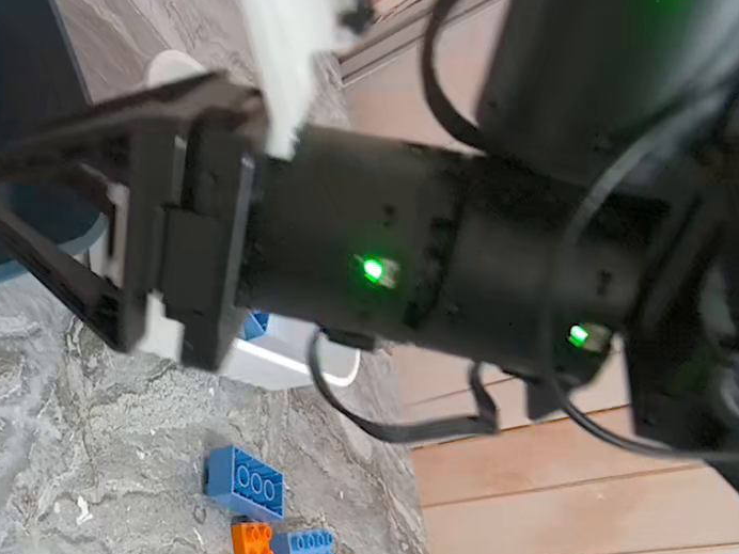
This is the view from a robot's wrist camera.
<question>What's the z-distance of the point at (503, 289) from the camera? Roughly is fine.</question>
<answer>The picture puts the point at (503, 289) at a depth of 22 cm.</answer>
<question>What's the z-distance of the point at (585, 319) from the camera? Roughly is fine.</question>
<answer>The range from the camera to the point at (585, 319) is 23 cm.</answer>
<question>Distance, the point at (522, 537) to the point at (585, 319)? Roughly is fine.</question>
<answer>The actual distance between the point at (522, 537) and the point at (585, 319) is close to 67 cm.</answer>
<question>What is the depth value of the point at (656, 171)? Roughly is fine.</question>
<answer>The camera is separated from the point at (656, 171) by 21 cm.</answer>
<question>Which of the two, the point at (532, 131) or the point at (345, 515), is further from the camera?</question>
<answer>As for the point at (532, 131) and the point at (345, 515), the farther away is the point at (345, 515).</answer>
